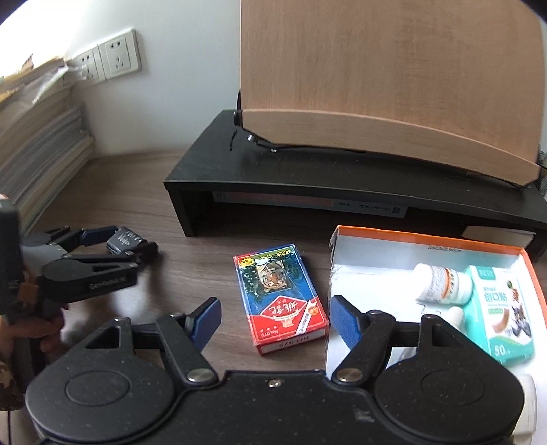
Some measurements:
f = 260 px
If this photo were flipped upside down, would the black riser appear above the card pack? no
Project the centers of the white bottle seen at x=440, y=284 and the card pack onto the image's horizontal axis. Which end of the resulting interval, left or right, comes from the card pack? left
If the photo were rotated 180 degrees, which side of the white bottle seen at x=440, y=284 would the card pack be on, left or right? right
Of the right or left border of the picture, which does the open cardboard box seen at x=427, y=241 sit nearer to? right
